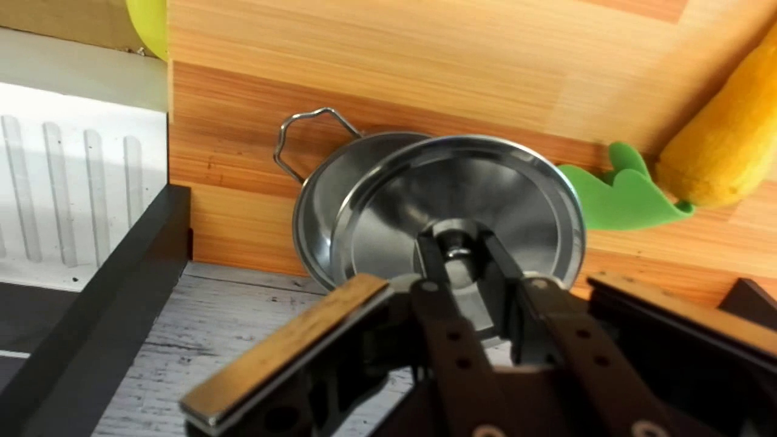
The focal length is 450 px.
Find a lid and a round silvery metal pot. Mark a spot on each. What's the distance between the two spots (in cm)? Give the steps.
Lid: pixel (462, 179), depth ~ 16.8 cm
Round silvery metal pot: pixel (328, 186), depth ~ 19.5 cm
Gap across the image ~ 5.4 cm
Depth gap = 19.5 - 16.8 = 2.7 cm
Straight-line distance = sqrt(gap across the image**2 + depth gap**2) = sqrt(5.4**2 + 2.7**2) = 6.0 cm
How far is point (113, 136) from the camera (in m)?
0.222
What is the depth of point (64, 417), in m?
0.146
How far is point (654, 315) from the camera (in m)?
0.111
